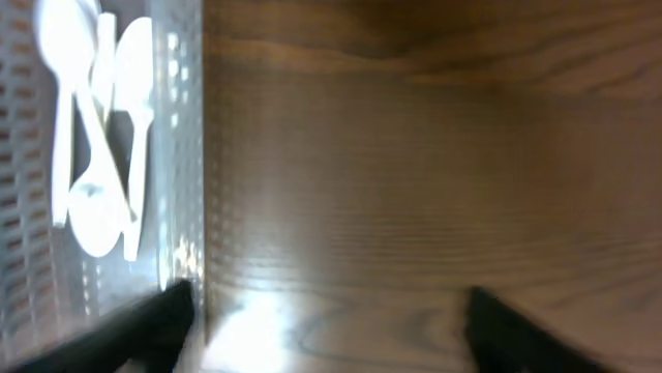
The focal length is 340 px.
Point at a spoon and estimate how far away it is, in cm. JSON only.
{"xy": [134, 65], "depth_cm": 22.6}
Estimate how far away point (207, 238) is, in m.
0.258
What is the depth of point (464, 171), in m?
0.261
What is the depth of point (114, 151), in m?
0.238
